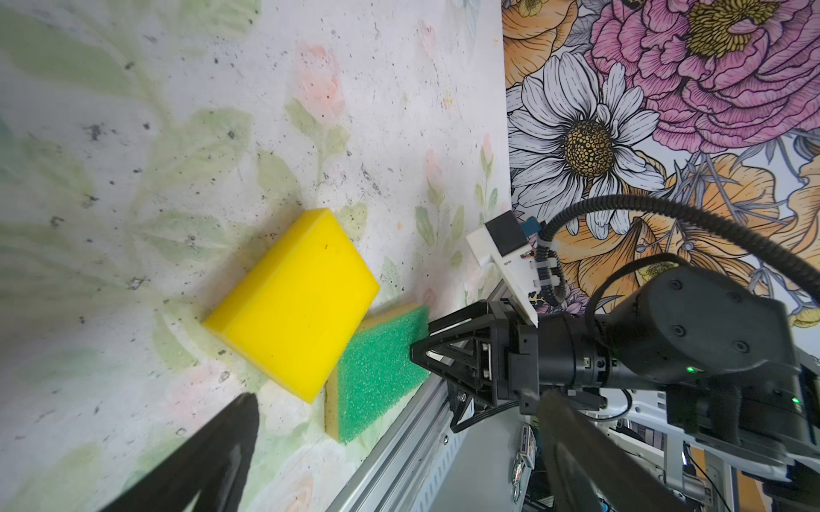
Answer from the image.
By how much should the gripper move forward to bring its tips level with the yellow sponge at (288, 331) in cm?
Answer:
5.6
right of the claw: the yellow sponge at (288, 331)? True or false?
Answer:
false
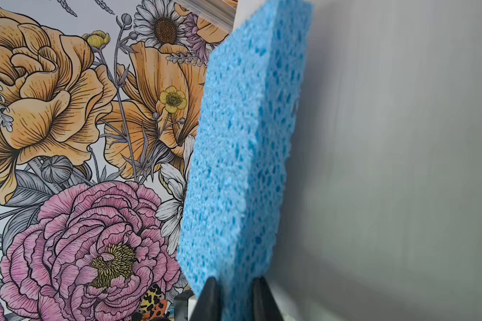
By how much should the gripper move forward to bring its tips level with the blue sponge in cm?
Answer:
3.4
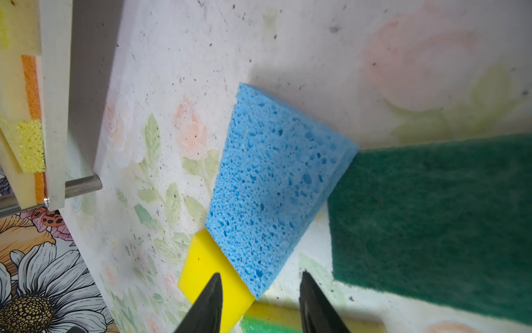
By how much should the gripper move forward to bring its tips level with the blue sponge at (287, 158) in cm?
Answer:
3.1
